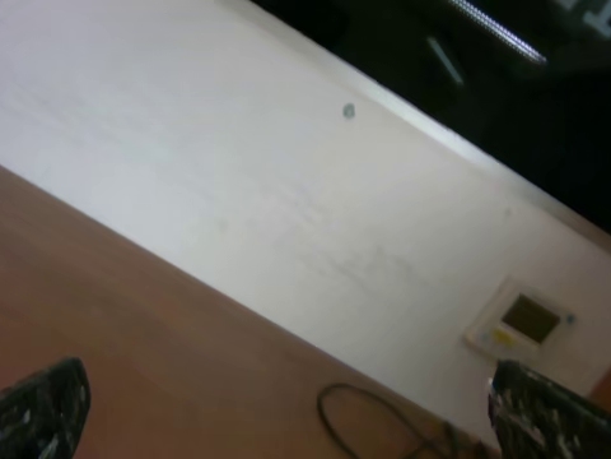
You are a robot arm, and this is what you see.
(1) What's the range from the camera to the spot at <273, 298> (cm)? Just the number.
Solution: 65.4
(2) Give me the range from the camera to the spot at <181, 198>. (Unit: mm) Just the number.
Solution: 612
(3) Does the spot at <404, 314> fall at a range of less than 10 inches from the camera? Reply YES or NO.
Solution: NO
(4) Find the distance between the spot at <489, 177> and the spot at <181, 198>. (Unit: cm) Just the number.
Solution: 45.4
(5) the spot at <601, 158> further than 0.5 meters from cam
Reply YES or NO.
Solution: YES
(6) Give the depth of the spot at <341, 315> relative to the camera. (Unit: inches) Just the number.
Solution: 26.0
